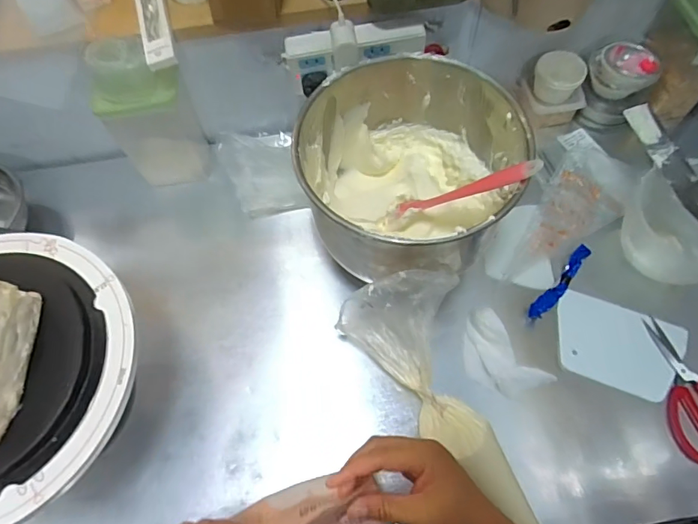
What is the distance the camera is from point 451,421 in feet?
1.650

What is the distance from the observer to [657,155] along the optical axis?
1.982 ft

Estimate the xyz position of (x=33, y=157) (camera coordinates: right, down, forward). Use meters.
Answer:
(-0.474, -0.156, 0.715)

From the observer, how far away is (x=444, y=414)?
0.510 metres

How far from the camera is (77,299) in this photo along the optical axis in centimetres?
46.6

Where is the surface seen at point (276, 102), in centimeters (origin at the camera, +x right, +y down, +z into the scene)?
(-10.4, -22.7, 67.8)

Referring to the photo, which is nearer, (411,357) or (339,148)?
(411,357)

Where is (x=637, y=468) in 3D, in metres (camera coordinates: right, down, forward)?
(0.705, 0.504, 1.164)

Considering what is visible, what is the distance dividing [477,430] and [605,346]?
220mm

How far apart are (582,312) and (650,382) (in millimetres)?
111

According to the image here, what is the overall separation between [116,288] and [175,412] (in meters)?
0.174

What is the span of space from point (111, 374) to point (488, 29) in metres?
0.636

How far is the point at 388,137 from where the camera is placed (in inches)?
24.50

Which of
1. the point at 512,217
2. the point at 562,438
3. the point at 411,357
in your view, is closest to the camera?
the point at 411,357

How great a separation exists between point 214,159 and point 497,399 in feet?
3.886

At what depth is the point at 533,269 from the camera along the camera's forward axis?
63.0cm

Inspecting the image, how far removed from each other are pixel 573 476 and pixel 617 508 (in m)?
0.122

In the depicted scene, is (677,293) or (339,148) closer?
(339,148)

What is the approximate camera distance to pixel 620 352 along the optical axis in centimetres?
58.5

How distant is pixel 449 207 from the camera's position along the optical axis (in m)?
0.607

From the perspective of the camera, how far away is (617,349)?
1.927ft

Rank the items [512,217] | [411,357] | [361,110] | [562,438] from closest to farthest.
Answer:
[411,357] → [361,110] → [512,217] → [562,438]
